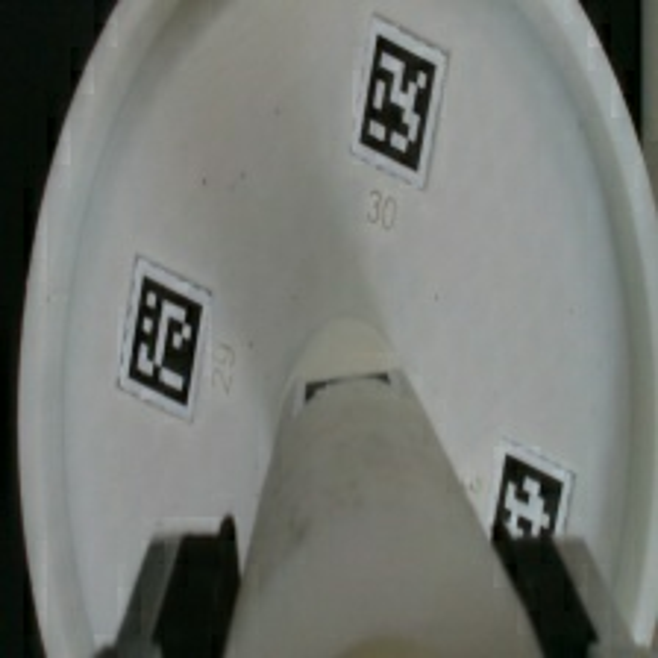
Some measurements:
> Range to pixel [638, 154], in millimeters? Roughly is fine.
About 136 millimeters
> Range to pixel [462, 403], in millimeters? Roughly is fine.
About 151 millimeters
> Range to pixel [421, 345], in millimeters? Roughly is fine.
About 151 millimeters
> Range to pixel [277, 348], in millimeters? Roughly is fine.
About 151 millimeters
